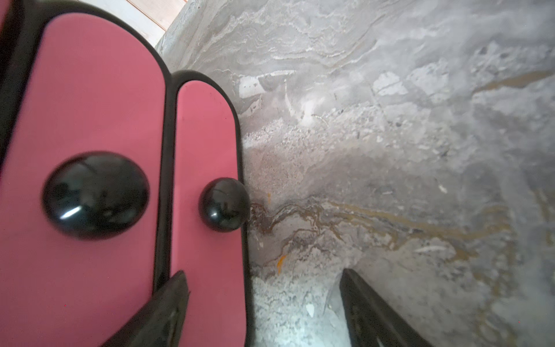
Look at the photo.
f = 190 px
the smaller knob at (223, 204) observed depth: 0.111 meters
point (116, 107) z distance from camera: 0.094 meters
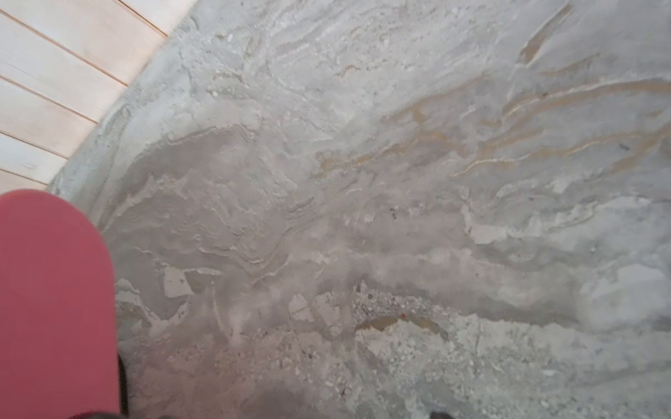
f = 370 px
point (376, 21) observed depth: 0.203 meters
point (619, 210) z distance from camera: 0.127 meters
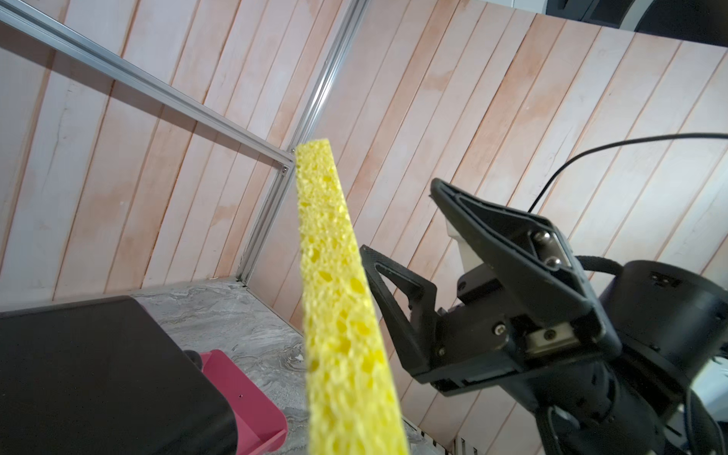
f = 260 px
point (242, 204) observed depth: 0.707 meters
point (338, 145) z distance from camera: 0.747 meters
